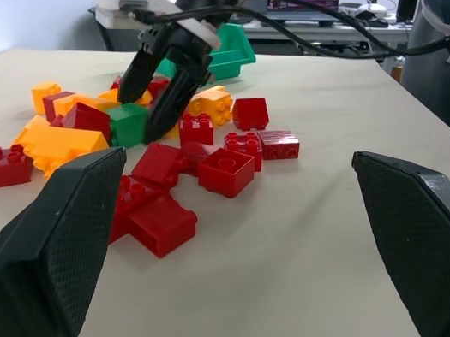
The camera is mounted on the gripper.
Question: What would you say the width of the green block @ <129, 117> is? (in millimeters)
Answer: 30 mm

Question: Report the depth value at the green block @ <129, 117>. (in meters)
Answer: 0.291 m

